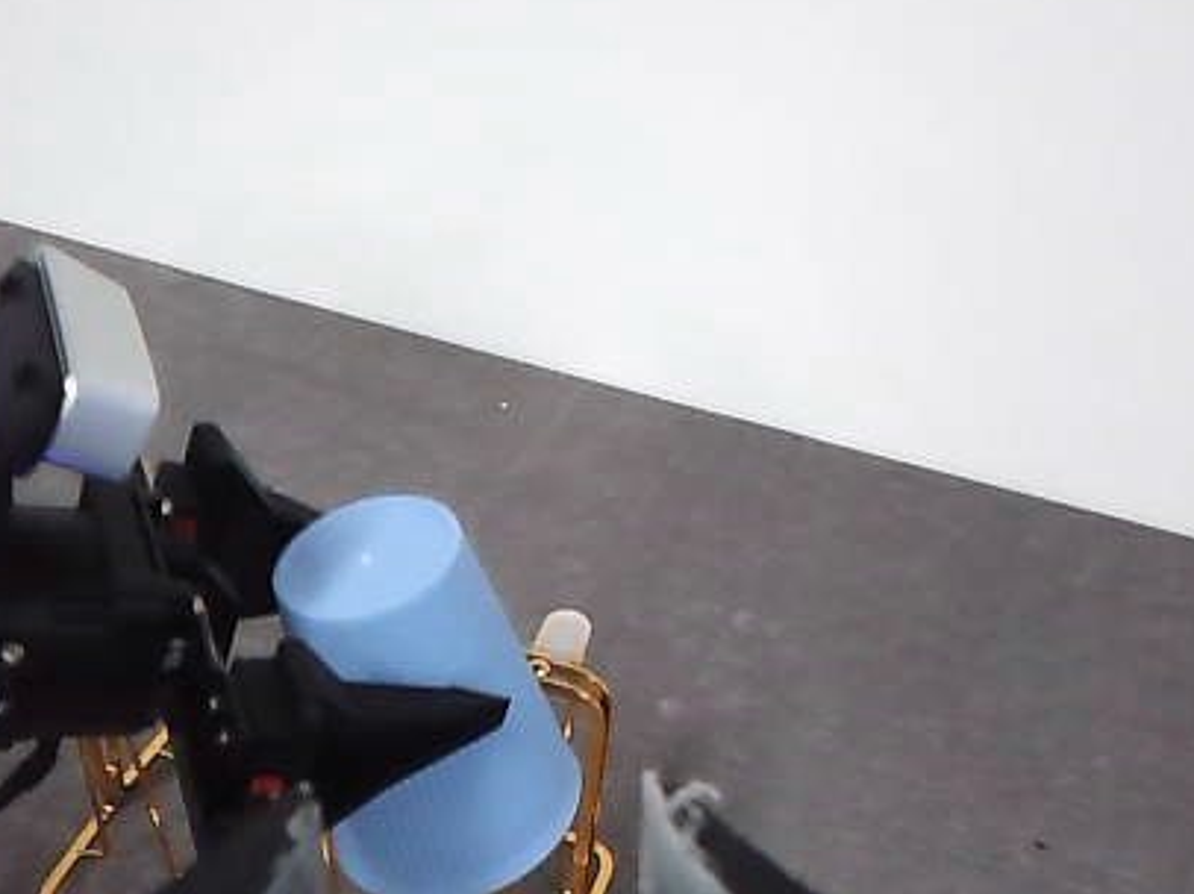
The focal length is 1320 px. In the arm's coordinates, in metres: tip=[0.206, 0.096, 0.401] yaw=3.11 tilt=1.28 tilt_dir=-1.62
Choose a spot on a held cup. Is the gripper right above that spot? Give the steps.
Held cup: pixel (469, 798)
Spot straight below the gripper: below the picture
Error right in the picture ≈ 0.006 m
Error up in the picture ≈ 0.173 m
Picture right, in the arm's axes = (cos(yaw), sin(yaw)) = (cos(3.11), sin(3.11)) = (-1.000, 0.032)
Picture up, in the arm's axes = (-sin(yaw), cos(yaw)) = (-0.032, -1.000)
Move = error right · picture right + error up · picture up = 0.006 · (-1.000, 0.032) + 0.173 · (-0.032, -1.000) = (-0.012, -0.173) m
Target = tip + move = (0.206, 0.096) + (-0.012, -0.173) = (0.194, -0.077) m
Length of the move = √((-0.012)² + (-0.173)²) = 0.173 m
Lined up (within 0.02 m)? 0.173 ≥ 0.02, so no
